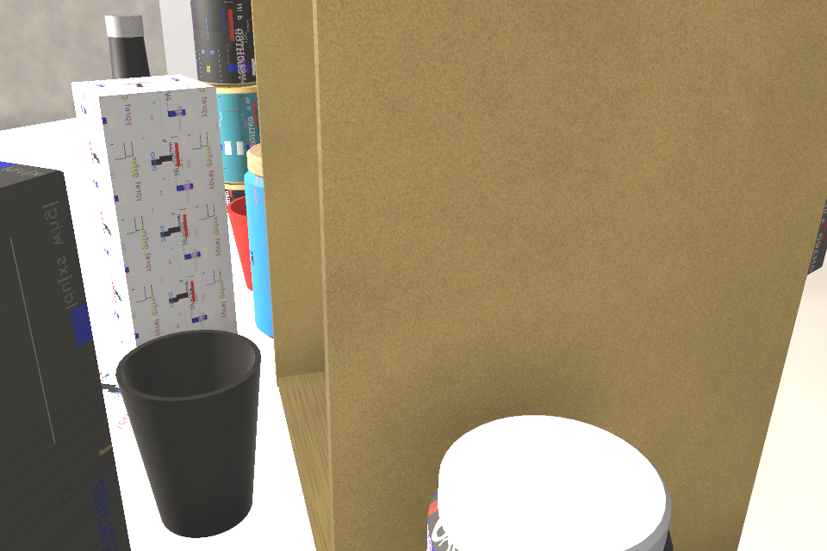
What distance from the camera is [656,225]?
0.28m

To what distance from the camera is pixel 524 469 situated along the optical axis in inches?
9.65

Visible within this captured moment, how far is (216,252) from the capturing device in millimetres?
544

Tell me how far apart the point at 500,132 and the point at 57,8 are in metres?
1.27

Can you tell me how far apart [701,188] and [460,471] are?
14.2cm

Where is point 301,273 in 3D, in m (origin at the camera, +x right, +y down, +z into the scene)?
(-0.075, -0.001, 0.488)

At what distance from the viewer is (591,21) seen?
0.24 m

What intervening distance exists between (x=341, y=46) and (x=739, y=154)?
0.16 m

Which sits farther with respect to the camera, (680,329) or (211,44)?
(211,44)

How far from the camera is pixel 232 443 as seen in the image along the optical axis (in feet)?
1.19

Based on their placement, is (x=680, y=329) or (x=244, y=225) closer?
(x=680, y=329)

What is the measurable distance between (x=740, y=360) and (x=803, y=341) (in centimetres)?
32.1

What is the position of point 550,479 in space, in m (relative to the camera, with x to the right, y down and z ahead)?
(0.045, 0.067, 0.240)

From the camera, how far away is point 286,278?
1.597 ft

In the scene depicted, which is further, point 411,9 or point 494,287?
point 494,287

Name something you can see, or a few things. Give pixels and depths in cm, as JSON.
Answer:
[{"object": "cup", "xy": [196, 430], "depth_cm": 34.7}]

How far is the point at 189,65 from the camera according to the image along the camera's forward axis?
3.27 meters

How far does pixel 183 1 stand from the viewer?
10.381 feet
